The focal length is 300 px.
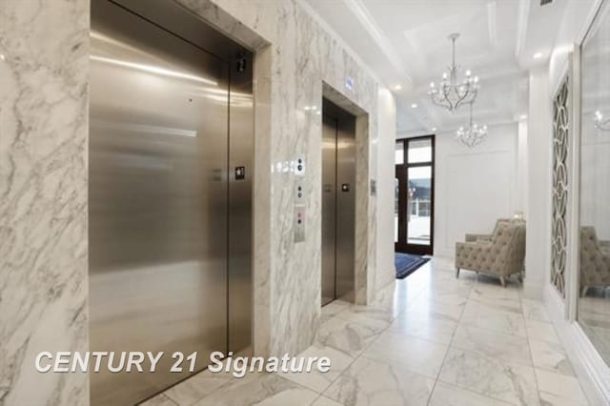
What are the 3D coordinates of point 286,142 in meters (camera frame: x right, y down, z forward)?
(-0.16, -0.53, 2.61)

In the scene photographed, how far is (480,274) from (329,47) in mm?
5133

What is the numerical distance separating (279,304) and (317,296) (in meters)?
0.65

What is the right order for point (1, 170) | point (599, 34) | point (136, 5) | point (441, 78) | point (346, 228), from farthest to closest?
1. point (441, 78)
2. point (346, 228)
3. point (599, 34)
4. point (136, 5)
5. point (1, 170)

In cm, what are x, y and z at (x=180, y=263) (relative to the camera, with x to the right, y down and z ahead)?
(-95, 46, 229)

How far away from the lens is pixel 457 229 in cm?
779

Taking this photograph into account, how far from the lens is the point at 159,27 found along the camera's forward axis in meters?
2.15

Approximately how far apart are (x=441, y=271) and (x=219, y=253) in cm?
526

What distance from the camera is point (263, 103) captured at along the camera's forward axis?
2463 mm

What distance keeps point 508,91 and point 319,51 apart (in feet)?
14.8

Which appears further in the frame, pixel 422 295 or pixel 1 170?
pixel 422 295

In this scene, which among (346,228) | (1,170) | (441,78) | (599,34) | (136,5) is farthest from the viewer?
(441,78)

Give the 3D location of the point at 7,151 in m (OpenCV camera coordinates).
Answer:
(-1.18, -0.21, 1.19)

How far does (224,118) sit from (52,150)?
145cm

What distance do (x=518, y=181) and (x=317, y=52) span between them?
646 cm

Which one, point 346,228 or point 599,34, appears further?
point 346,228

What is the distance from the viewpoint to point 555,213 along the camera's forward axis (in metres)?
3.92

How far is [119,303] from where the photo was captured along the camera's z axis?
1.95 m

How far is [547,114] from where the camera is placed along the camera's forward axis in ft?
14.5

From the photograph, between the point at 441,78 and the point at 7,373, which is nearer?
the point at 7,373

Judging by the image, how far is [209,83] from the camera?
2.50 metres

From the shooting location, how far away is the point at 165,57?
2189mm

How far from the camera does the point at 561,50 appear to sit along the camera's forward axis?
11.2ft
